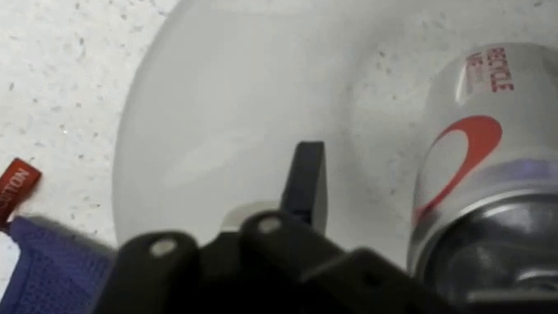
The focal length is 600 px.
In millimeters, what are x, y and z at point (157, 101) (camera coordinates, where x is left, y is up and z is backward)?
(27, 13, -141)

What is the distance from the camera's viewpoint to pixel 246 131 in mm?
166

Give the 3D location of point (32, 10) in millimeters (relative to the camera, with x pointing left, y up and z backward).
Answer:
(93, 57, -245)

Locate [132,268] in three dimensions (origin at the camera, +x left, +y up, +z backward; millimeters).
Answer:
(24, -18, -109)

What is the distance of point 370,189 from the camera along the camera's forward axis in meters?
0.240

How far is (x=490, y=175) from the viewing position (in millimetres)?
133

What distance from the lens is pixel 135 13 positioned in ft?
0.768

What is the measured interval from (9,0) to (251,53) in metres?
0.142

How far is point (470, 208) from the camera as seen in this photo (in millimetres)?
130

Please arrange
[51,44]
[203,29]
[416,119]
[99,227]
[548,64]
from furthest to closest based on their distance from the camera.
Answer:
[99,227] → [51,44] → [416,119] → [548,64] → [203,29]

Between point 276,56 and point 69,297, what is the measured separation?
18.2cm

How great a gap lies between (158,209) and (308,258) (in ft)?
0.205

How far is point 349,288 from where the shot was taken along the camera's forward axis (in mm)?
92

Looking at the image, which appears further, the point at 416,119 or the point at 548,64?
the point at 416,119

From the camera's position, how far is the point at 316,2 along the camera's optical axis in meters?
0.146

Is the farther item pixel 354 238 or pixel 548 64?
pixel 354 238

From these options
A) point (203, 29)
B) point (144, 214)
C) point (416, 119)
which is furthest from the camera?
point (416, 119)

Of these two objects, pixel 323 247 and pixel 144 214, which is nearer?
pixel 323 247

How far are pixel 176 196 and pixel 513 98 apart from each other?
94mm

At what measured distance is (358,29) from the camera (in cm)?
20.4

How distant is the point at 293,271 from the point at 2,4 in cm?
19.5

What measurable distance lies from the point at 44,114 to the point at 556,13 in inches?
8.04

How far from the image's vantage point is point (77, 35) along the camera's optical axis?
24.4cm
